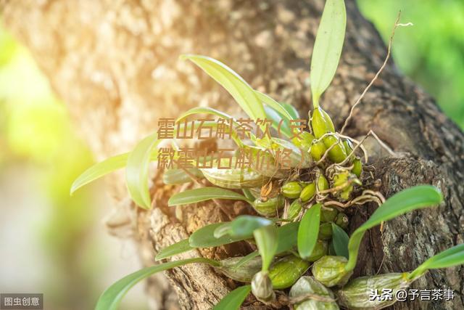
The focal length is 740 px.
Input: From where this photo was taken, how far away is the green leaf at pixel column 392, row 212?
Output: 58 cm.
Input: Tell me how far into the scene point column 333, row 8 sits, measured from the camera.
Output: 71 cm.
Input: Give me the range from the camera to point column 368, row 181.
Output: 72 cm.
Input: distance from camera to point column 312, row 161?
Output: 70 cm.
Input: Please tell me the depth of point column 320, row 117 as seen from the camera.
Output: 70 cm.
